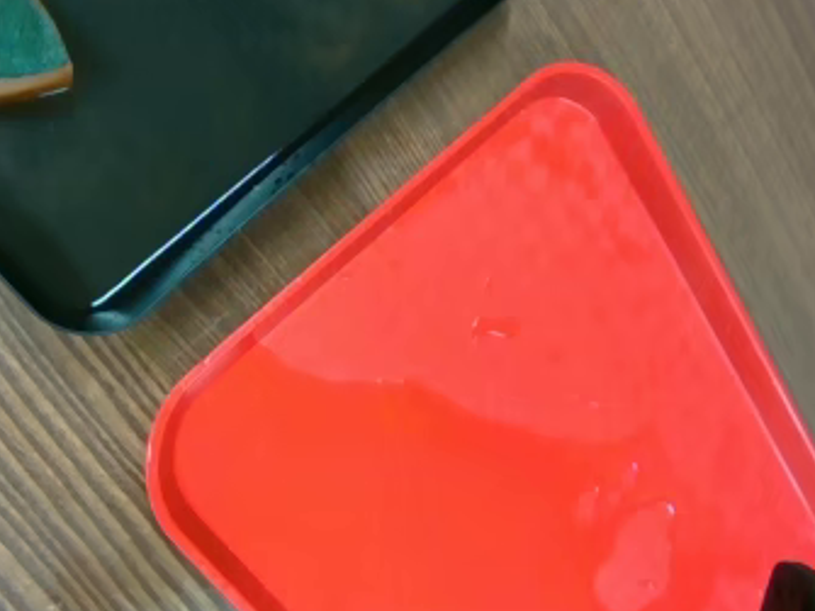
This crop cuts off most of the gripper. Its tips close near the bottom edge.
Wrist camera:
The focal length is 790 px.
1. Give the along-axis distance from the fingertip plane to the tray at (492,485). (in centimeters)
24.5 cm
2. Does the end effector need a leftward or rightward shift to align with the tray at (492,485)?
Right
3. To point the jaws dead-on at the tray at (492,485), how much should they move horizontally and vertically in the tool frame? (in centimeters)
Right: 6.3 cm / down: 16.8 cm
